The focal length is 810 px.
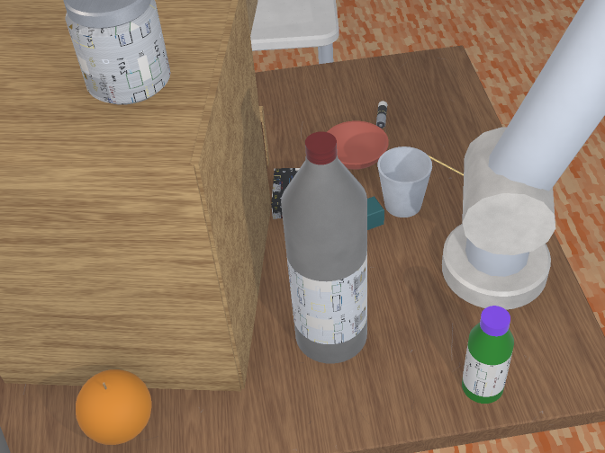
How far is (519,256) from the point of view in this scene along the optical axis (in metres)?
0.98

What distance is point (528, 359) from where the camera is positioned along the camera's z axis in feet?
3.14

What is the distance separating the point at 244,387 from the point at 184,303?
0.559 ft

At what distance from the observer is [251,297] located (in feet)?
3.26

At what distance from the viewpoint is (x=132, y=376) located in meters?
0.90

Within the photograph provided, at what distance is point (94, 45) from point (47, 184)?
0.424 ft

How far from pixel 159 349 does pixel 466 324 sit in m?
0.37

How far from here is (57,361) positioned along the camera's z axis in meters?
0.93

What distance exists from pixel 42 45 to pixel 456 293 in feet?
1.85

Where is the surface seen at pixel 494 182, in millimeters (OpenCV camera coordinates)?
(211, -48, 891)

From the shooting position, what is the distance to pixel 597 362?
948 millimetres

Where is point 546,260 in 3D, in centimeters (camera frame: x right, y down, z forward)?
(30.4, 4.2, 101.3)

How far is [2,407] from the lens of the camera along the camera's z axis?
3.131 feet

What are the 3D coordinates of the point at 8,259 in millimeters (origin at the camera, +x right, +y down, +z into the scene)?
(-288, 32, 802)

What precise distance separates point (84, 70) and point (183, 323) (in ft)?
0.92

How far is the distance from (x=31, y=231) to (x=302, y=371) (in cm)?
36.2

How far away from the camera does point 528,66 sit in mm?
2453

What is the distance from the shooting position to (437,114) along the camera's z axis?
1271 mm
